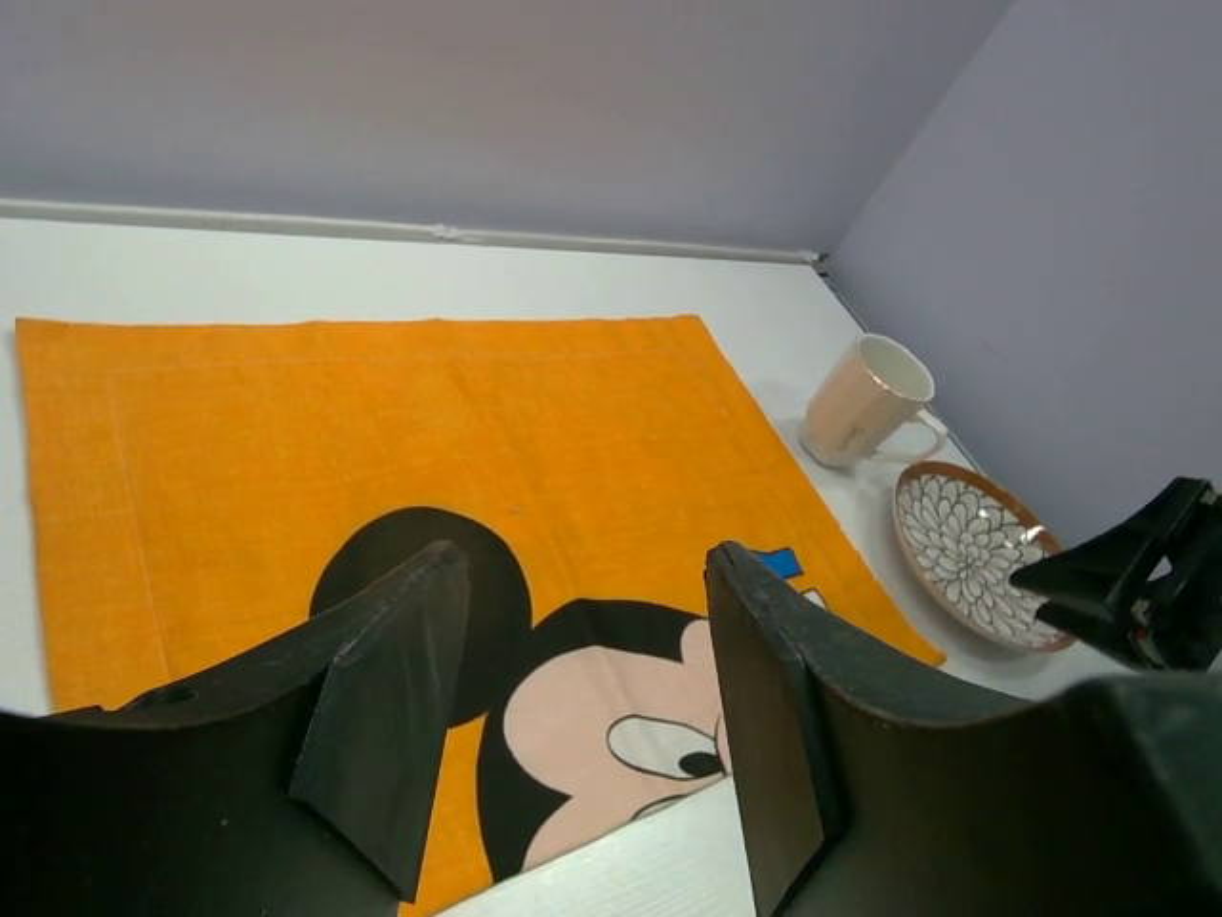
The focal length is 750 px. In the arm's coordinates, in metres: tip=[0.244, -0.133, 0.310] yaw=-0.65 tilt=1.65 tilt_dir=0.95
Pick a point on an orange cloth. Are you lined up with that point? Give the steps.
Orange cloth: at (210, 459)
Spot straight below the gripper: (373, 910)
Error right in the image ≈ -0.153 m
Error up in the image ≈ 0.237 m
Image right, in the arm's axes = (cos(yaw), sin(yaw)) = (cos(-0.65), sin(-0.65)) = (0.796, -0.605)
Image up, in the arm's axes = (-sin(yaw), cos(yaw)) = (0.605, 0.796)
Move = error right · image right + error up · image up = -0.153 · (0.796, -0.605) + 0.237 · (0.605, 0.796) = (0.022, 0.281) m
Target = tip + move = (0.244, -0.133) + (0.022, 0.281) = (0.266, 0.148) m
Length of the move = √(0.022² + 0.281²) = 0.282 m
Lined up (within 0.02 m)? 0.282 ≥ 0.02, so no
